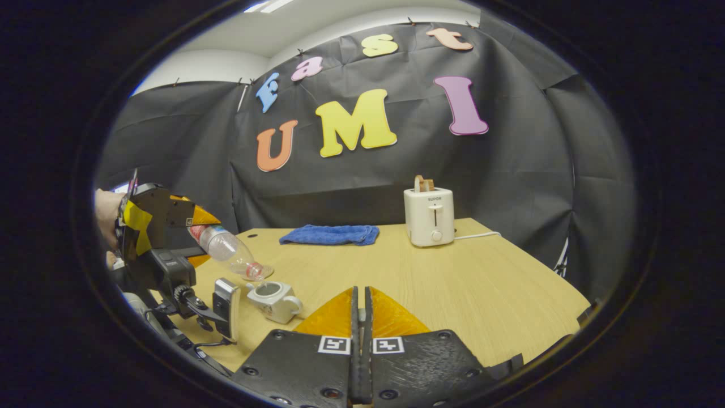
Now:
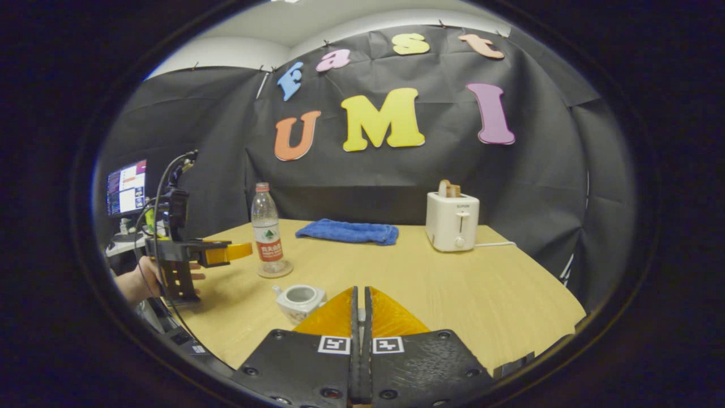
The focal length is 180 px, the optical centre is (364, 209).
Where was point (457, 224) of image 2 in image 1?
[431, 217]
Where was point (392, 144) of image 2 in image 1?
[366, 145]
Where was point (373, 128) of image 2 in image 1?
[347, 132]
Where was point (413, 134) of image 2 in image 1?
[385, 133]
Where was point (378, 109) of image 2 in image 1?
[350, 112]
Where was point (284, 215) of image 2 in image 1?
[270, 224]
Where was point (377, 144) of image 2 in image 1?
[352, 147]
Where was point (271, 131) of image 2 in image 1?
[252, 143]
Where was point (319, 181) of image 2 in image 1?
[300, 188]
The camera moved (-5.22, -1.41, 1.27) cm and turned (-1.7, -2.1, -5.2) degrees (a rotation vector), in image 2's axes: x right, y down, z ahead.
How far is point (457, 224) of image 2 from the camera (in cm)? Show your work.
Same point in image 1: (431, 217)
Lens distortion: too large to triangulate
Depth ≈ 41.8 cm
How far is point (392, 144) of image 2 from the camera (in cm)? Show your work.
Same point in image 1: (366, 145)
Lens distortion: too large to triangulate
Depth ≈ 67.5 cm
